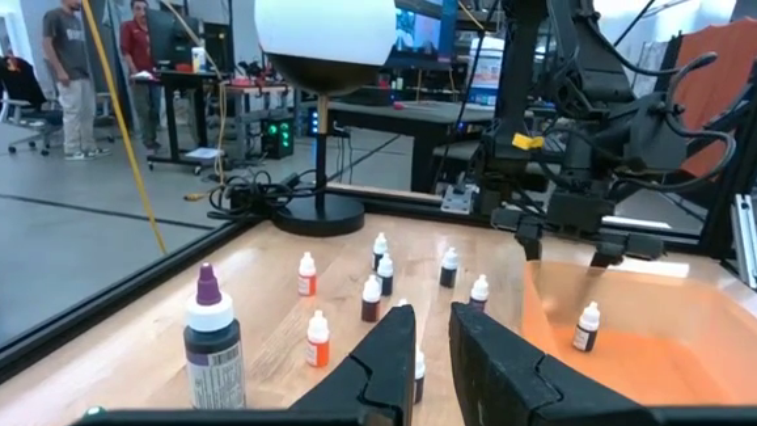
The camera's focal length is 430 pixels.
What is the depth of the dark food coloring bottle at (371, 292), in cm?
44.9
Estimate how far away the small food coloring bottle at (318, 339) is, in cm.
36.7
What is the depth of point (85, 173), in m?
4.128
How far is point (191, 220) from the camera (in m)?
3.106
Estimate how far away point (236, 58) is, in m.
4.480
